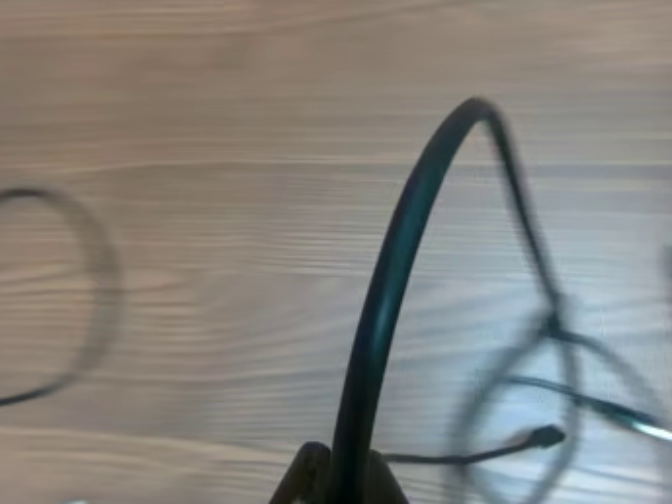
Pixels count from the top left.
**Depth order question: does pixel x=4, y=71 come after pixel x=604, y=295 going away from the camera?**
Yep.

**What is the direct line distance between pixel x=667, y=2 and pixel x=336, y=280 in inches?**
Taking depth into account, pixel x=667, y=2 and pixel x=336, y=280 are 13.3 in apart.

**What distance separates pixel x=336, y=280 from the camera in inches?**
From the lens, pixel x=336, y=280 is about 18.4 in away.

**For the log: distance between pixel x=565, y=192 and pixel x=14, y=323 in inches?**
From pixel x=565, y=192 to pixel x=14, y=323 it is 16.9 in.

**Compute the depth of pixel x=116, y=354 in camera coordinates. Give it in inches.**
From the lens, pixel x=116, y=354 is about 18.7 in away.

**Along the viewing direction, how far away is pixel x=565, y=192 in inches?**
The estimated depth of pixel x=565, y=192 from the camera is 18.1 in.

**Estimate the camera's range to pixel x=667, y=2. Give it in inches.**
By my estimate, pixel x=667, y=2 is 19.3 in from the camera.

